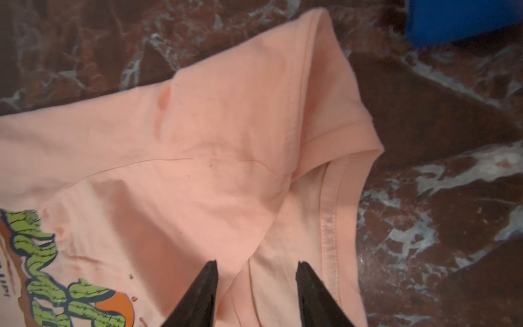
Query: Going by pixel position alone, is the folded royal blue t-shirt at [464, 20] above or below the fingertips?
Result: above
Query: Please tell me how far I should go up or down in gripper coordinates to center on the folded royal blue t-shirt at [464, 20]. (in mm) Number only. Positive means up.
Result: 104
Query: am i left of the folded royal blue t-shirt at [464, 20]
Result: yes
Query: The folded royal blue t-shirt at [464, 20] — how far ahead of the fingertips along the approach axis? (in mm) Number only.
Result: 35
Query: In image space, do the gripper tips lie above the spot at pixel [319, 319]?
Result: yes
